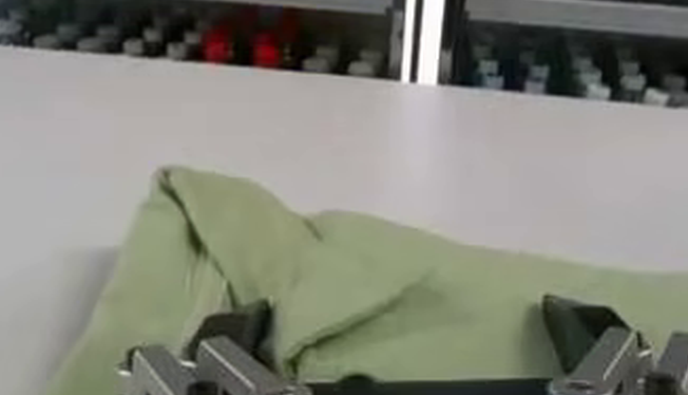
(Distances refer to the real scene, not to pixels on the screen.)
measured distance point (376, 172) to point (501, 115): 10.1 cm
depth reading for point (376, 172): 34.5 cm
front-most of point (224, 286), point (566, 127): point (224, 286)
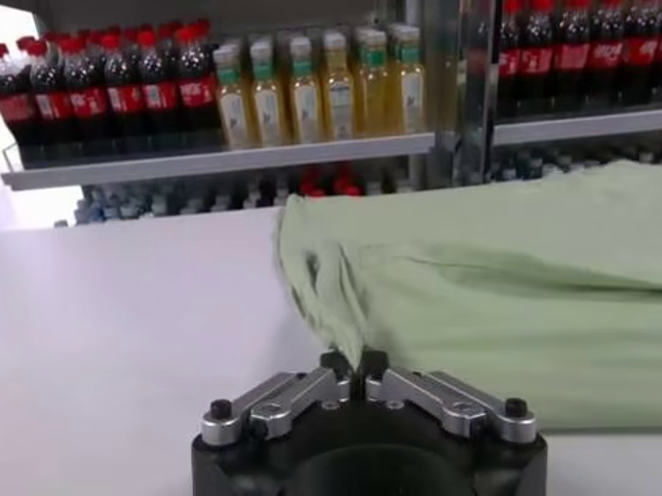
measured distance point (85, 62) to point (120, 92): 6.6 cm
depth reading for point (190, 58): 69.7 cm
